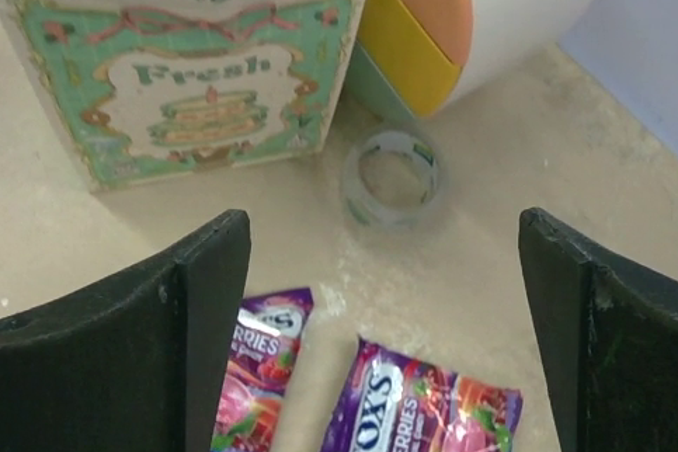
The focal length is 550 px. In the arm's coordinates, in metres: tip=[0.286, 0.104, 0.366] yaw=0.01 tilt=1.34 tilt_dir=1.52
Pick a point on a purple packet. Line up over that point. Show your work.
Purple packet: at (414, 426)
Where the gripper would land: (286, 348)
Offset right in the image ≈ 0.103 m
Offset up in the image ≈ -0.055 m
Image right, in the arm's axes = (cos(yaw), sin(yaw)) = (cos(0.01), sin(0.01)) = (1.000, 0.010)
Image up, in the arm's axes = (-sin(yaw), cos(yaw)) = (-0.010, 1.000)
Move = offset right · image right + offset up · image up = 0.103 · (1.000, 0.010) + (-0.055) · (-0.010, 1.000) = (0.104, -0.054) m
Goal = tip + move = (0.286, 0.104) + (0.104, -0.054) = (0.390, 0.050) m
Length of the move = √(0.104² + (-0.054)²) = 0.117 m
Lined up before moving (within 0.02 m)? 0.117 ≥ 0.02, so no
